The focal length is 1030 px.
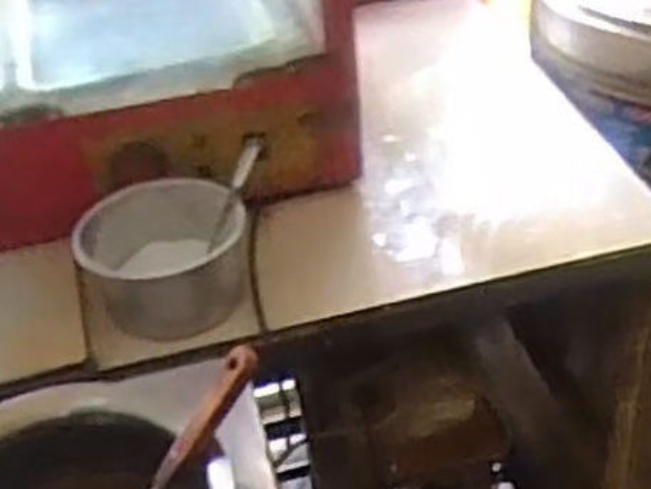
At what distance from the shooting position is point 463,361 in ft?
4.491

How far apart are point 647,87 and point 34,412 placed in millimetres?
782

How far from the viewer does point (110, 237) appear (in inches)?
40.12

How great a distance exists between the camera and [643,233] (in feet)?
3.369

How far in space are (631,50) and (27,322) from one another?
0.733 meters

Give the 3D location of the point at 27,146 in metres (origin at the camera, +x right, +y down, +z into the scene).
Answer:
(-0.291, -0.095, 1.041)

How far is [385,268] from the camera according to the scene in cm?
119.2

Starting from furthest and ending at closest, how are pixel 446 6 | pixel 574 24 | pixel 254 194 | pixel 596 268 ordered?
pixel 446 6
pixel 574 24
pixel 254 194
pixel 596 268

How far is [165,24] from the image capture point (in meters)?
1.297

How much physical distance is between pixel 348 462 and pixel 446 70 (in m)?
0.607

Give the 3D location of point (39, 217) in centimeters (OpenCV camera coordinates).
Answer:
(-29.7, -2.7, 109.5)

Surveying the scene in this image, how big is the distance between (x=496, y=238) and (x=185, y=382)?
1.184ft

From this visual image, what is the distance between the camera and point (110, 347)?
3.100 ft

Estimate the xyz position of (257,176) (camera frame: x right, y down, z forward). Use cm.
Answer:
(-7.2, -7.1, 111.1)

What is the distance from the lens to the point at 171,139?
1.063m

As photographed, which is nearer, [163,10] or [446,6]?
[163,10]

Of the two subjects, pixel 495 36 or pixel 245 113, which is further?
pixel 495 36

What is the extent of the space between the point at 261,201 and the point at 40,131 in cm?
23.8

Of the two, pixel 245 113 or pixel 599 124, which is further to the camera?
pixel 599 124

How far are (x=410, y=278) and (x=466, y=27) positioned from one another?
0.489 meters

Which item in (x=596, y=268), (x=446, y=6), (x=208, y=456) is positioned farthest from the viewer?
(x=446, y=6)

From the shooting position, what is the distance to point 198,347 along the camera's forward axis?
0.946 m

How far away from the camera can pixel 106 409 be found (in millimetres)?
859
